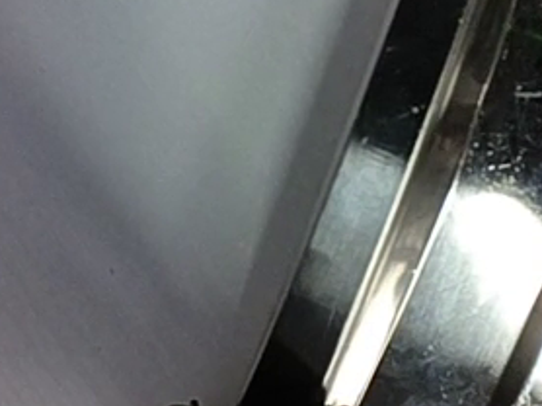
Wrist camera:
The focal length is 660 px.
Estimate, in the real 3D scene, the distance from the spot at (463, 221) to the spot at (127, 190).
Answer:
53 millimeters
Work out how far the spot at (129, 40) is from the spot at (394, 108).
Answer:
42 millimeters
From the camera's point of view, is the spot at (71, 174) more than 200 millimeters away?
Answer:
No
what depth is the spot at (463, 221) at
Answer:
101 millimeters
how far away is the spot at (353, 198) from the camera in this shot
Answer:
100 millimeters
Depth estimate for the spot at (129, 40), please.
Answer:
100 millimeters
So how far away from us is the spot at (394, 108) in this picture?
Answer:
97 millimeters
